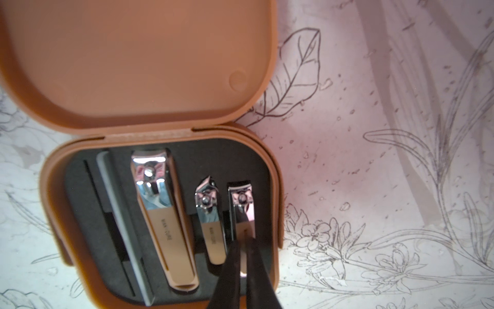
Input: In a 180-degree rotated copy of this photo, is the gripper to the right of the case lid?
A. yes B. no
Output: B
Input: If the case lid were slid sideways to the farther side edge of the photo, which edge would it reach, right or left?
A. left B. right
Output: B
